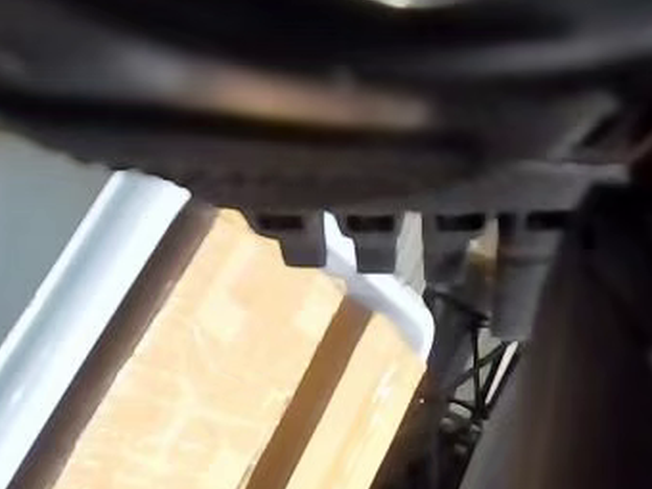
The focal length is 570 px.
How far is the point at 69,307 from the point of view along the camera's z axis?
10.97 inches

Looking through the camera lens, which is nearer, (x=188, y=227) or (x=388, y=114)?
(x=388, y=114)

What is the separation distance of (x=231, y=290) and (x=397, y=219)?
0.791ft

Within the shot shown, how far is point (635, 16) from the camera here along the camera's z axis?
0.148 feet

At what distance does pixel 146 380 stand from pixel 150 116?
10.63 inches

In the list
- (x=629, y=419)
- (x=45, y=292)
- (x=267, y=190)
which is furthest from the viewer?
(x=45, y=292)

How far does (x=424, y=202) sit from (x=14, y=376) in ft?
0.85

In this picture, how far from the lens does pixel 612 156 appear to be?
2.13 inches

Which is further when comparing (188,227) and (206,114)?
(188,227)

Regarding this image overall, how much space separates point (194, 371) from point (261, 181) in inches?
10.96

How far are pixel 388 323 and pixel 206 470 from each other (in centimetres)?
18.6

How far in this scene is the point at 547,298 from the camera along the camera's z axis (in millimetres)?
58

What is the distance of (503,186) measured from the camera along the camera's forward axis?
0.07 metres

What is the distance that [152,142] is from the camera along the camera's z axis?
62 mm

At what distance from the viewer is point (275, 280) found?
14.12 inches

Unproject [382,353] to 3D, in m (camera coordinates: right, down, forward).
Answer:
(0.049, 0.094, 0.485)

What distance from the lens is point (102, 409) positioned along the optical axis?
0.29 meters

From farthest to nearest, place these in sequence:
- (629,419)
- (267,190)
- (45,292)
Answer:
(45,292) → (267,190) → (629,419)

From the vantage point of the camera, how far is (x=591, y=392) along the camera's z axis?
0.160ft

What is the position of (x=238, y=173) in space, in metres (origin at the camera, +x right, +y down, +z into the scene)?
(-0.009, -0.007, 0.066)

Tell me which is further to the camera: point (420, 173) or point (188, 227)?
point (188, 227)

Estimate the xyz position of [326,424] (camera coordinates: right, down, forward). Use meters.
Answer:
(0.001, 0.144, 0.451)

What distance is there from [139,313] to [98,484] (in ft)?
0.30
